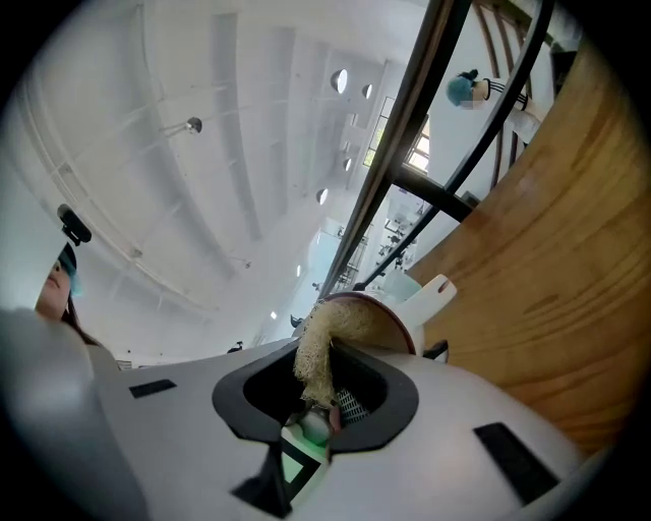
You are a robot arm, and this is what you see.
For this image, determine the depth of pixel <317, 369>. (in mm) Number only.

82

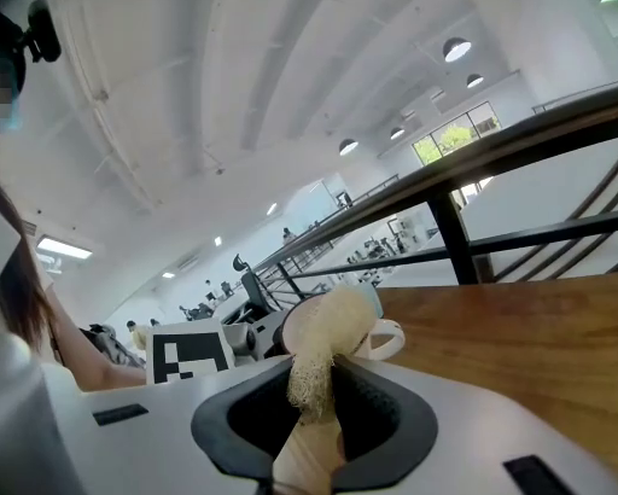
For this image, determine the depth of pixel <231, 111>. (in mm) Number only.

2773

